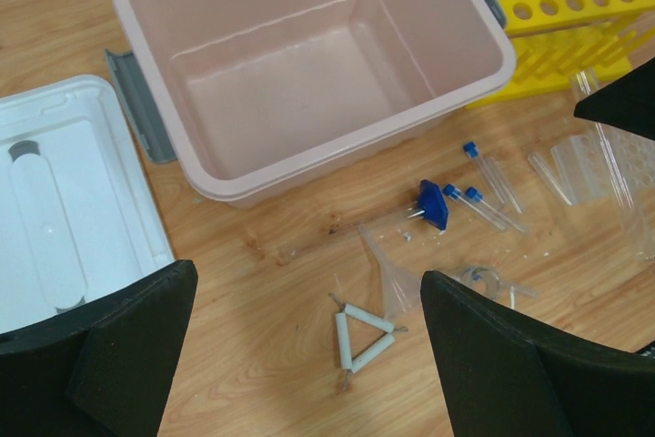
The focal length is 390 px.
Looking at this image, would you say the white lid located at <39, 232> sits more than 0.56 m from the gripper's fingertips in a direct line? No
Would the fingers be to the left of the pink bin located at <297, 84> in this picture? No
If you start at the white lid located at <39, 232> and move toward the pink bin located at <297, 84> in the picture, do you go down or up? Up
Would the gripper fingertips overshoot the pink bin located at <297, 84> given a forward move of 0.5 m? Yes
